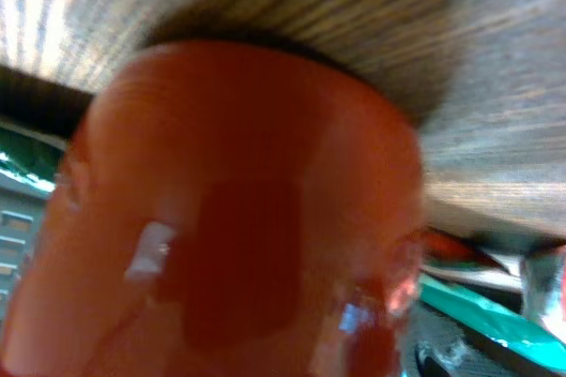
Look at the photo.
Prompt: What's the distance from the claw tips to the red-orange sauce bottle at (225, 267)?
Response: About 5.1 cm from the red-orange sauce bottle at (225, 267).

